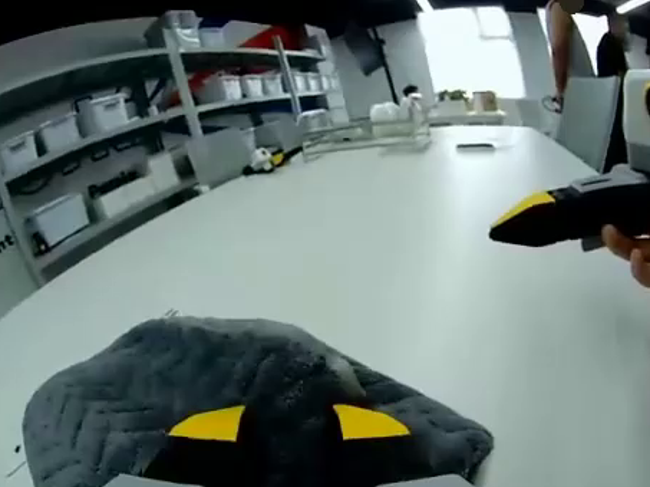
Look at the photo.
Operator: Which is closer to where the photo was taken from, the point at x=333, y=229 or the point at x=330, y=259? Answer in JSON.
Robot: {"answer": "point at x=330, y=259"}
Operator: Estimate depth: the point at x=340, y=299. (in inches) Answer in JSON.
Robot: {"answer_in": 10.5}
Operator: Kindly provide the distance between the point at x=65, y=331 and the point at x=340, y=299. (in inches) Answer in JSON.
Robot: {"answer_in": 15.1}
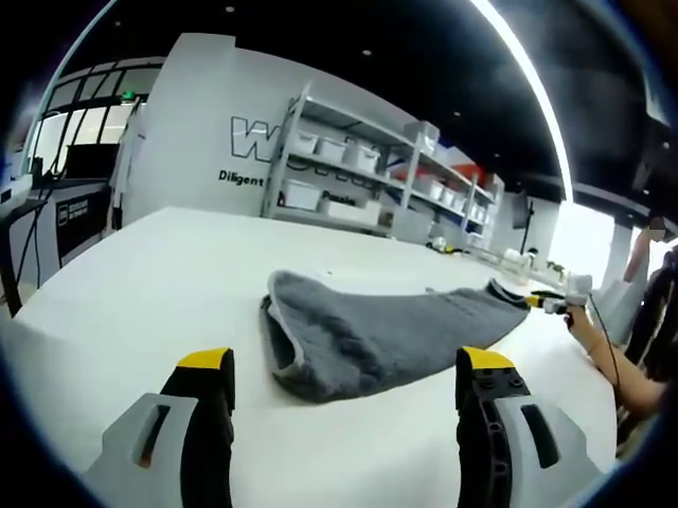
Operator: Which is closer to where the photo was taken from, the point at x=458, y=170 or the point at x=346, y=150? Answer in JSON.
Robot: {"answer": "point at x=346, y=150"}
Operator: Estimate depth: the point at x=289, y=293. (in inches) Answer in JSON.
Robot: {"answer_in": 9.2}
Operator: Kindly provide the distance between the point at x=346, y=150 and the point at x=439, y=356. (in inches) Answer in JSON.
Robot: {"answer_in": 95.1}
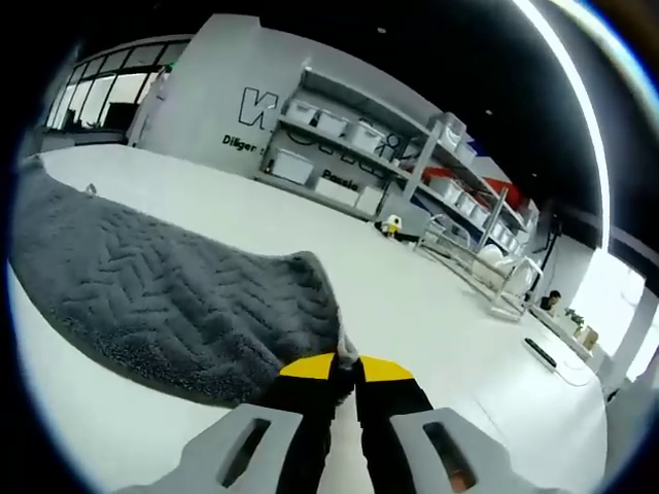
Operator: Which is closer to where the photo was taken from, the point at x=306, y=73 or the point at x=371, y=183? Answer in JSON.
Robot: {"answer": "point at x=306, y=73"}
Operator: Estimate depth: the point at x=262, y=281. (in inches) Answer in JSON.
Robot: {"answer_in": 6.4}
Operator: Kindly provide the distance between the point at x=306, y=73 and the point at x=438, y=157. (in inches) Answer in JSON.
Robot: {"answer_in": 76.4}
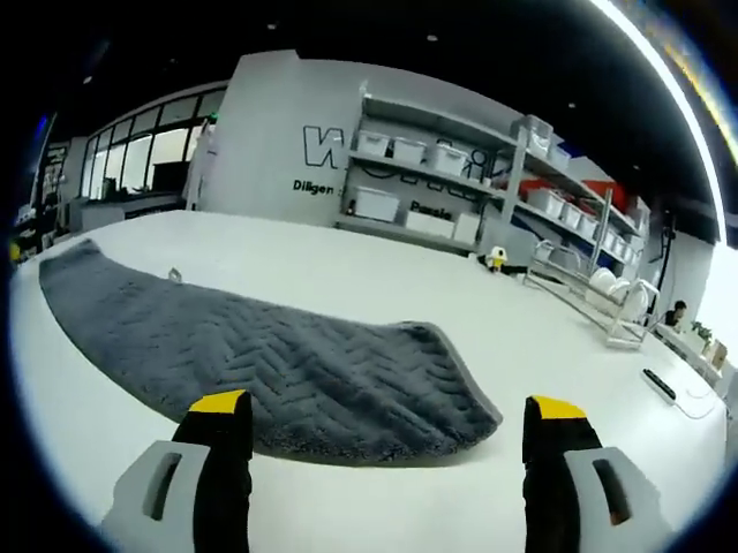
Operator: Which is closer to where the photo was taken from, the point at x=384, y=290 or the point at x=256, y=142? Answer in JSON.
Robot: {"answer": "point at x=384, y=290"}
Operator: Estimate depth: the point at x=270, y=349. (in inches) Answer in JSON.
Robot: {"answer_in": 7.2}
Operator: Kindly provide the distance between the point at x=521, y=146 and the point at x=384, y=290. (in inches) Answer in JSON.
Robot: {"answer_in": 88.8}
